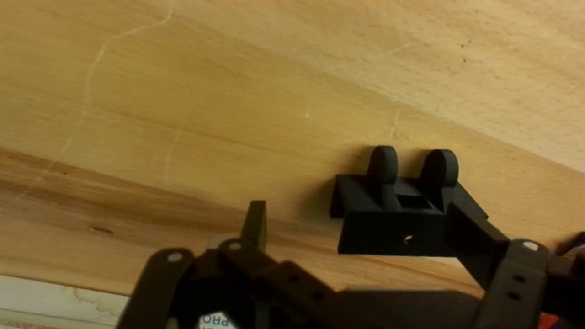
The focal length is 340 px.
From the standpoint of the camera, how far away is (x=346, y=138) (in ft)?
0.604

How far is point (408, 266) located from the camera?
242 millimetres

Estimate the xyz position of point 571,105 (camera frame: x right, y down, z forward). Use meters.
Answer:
(0.151, -0.033, 0.183)

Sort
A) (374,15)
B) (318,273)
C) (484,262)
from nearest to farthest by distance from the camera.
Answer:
(484,262) → (374,15) → (318,273)

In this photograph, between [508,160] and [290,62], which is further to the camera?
[508,160]

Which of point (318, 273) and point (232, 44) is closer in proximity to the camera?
point (232, 44)

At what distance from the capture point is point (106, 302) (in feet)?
0.796

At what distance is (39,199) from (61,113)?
61mm

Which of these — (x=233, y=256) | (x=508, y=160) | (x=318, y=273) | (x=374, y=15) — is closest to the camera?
(x=233, y=256)

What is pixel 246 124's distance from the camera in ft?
0.578

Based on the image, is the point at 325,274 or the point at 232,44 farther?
the point at 325,274

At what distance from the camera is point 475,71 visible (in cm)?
16.9

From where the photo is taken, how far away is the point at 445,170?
17.7 centimetres

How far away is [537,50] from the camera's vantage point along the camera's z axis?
166 millimetres

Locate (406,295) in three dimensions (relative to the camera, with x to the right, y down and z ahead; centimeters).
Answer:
(3.2, 3.6, 9.4)

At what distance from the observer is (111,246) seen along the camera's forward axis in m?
0.215

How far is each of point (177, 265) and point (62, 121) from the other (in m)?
0.119

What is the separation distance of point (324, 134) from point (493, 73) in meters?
0.091

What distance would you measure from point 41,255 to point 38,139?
0.088 m

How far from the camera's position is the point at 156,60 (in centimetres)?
15.7

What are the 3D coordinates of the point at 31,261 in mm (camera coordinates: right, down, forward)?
(-171, 62, 219)

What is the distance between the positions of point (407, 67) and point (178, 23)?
0.110m

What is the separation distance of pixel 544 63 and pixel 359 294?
0.518 ft
